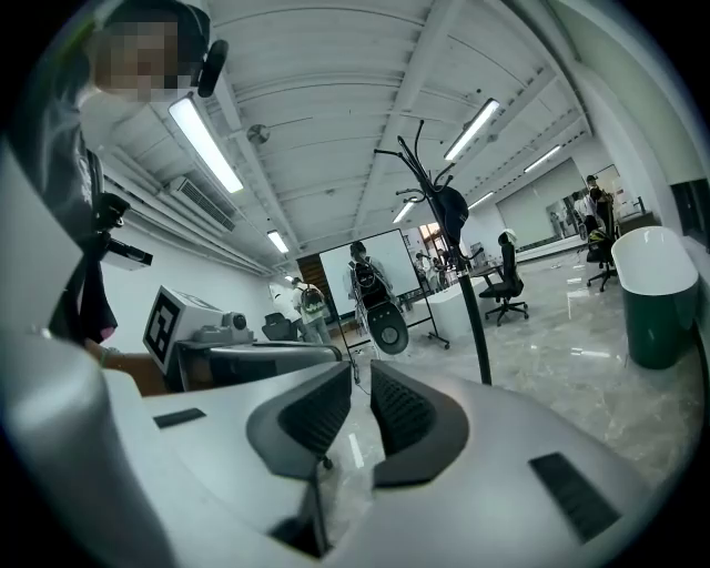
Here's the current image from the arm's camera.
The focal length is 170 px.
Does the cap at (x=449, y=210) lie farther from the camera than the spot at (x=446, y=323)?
No
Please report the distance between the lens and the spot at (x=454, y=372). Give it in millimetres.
Approximately 1415 millimetres
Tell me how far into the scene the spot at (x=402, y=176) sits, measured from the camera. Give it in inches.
Approximately 117.9 inches
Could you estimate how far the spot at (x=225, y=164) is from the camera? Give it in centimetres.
Approximately 120.6 centimetres
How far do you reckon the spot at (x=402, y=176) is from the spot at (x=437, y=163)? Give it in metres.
Approximately 0.789 metres
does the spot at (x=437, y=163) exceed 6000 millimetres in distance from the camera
No
